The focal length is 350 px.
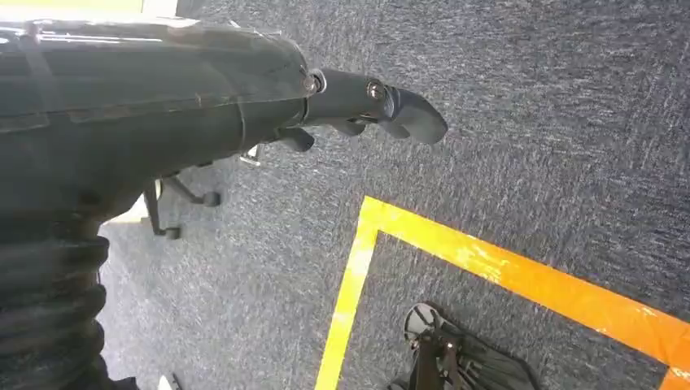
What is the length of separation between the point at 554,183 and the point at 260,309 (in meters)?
0.719

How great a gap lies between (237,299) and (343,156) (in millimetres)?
524

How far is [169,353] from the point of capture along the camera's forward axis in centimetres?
121.9

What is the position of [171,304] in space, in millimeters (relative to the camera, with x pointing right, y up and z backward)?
(-609, -380, -1240)

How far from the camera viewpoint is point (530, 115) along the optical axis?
51.1 cm

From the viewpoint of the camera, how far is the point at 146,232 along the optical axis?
1.429 m

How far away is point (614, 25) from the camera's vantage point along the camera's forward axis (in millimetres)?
459

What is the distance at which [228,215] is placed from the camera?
1026mm

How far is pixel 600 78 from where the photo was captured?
0.463m

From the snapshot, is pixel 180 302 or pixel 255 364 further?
pixel 180 302

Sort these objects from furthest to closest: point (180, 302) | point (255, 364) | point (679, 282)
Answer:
point (180, 302)
point (255, 364)
point (679, 282)

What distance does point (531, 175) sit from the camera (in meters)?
0.503

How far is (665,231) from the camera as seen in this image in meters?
0.408

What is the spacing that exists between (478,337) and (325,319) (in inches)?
12.84

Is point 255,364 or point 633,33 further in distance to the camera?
point 255,364

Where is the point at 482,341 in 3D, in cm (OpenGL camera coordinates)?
(20.5, -21.4, -51.7)

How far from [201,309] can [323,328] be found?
54.0cm

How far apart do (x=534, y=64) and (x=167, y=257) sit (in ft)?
4.175

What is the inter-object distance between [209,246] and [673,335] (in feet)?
3.449

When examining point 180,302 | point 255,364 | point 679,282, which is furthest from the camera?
point 180,302

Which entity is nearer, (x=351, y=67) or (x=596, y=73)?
(x=596, y=73)

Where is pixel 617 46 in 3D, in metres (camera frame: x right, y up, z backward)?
(0.356, 0.195, -0.454)

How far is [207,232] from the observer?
1103mm
